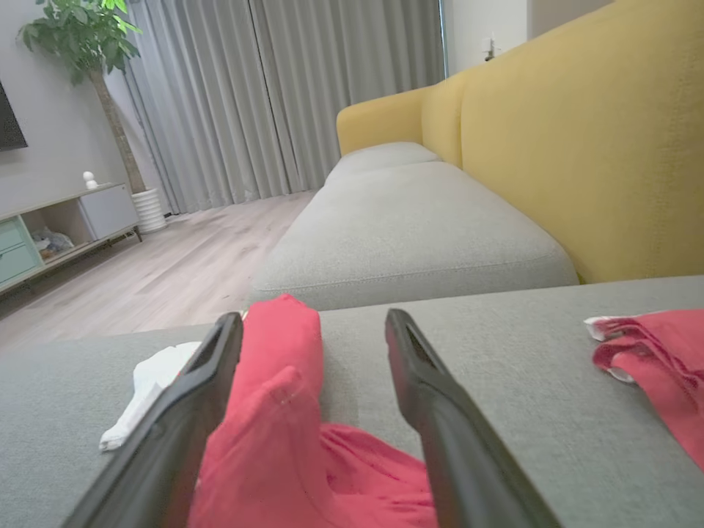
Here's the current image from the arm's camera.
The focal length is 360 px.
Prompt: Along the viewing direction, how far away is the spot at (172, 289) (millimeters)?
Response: 1650

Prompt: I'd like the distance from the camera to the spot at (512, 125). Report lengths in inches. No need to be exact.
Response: 36

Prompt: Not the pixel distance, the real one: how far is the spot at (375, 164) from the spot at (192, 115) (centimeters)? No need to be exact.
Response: 256

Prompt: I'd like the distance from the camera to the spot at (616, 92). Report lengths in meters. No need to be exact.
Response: 0.53

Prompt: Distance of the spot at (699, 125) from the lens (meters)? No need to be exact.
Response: 0.44

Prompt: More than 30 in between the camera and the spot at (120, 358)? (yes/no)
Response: No

